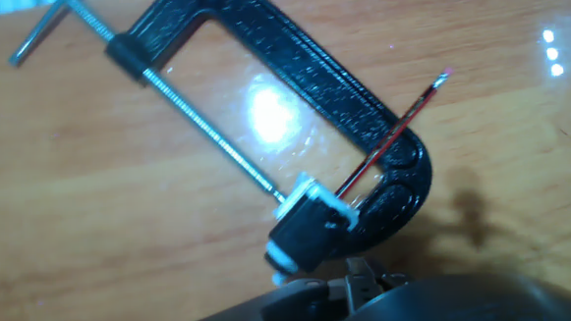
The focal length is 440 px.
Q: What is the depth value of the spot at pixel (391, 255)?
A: 409 millimetres
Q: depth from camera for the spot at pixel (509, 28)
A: 404 millimetres
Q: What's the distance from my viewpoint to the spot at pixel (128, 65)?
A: 387 millimetres
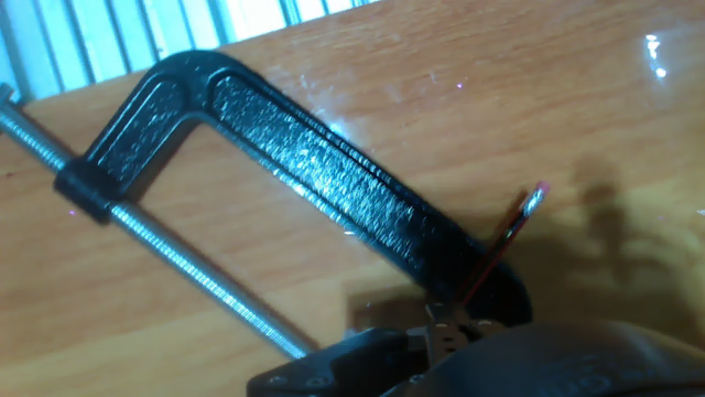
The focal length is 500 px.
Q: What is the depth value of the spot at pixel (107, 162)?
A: 311 millimetres
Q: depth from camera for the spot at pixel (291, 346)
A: 310 millimetres
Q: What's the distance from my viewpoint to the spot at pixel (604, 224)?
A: 323 millimetres
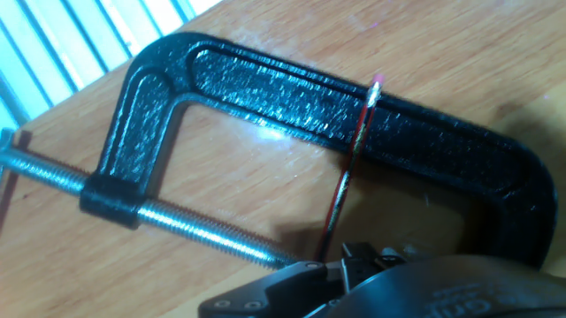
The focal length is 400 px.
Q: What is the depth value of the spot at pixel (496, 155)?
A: 260 millimetres
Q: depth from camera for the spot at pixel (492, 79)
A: 269 millimetres
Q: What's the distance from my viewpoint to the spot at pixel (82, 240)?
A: 287 millimetres
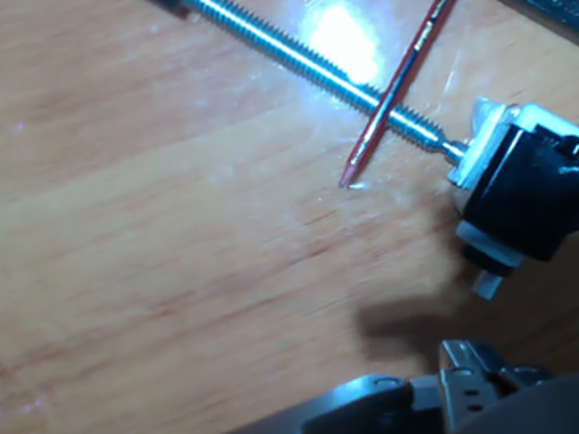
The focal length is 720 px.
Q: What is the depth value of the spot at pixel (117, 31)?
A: 401 millimetres
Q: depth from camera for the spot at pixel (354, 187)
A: 395 millimetres
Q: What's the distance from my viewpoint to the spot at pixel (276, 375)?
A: 414 millimetres
